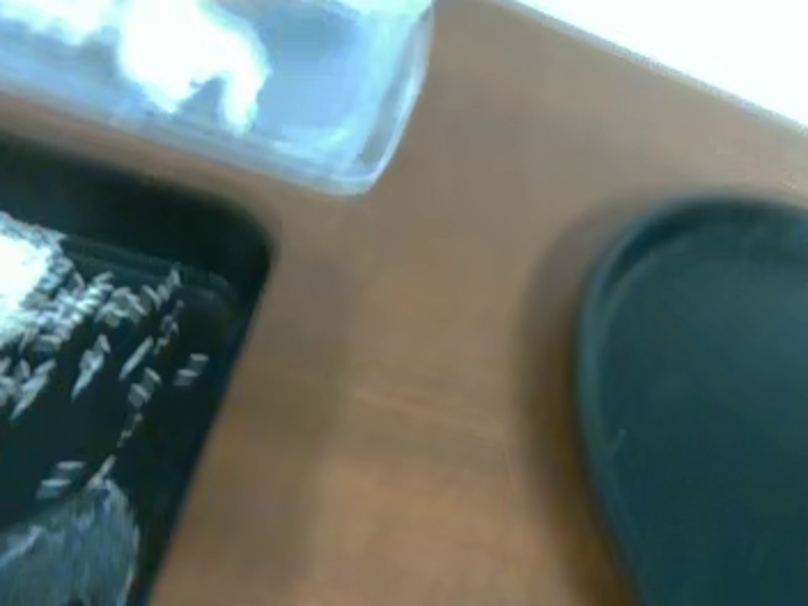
is the shallow black tray at column 795, row 366 left of the jaws
no

How far forward, along the gripper's axis, is the shallow black tray at column 795, row 366 from the tips of the jaws?
around 24.8 cm

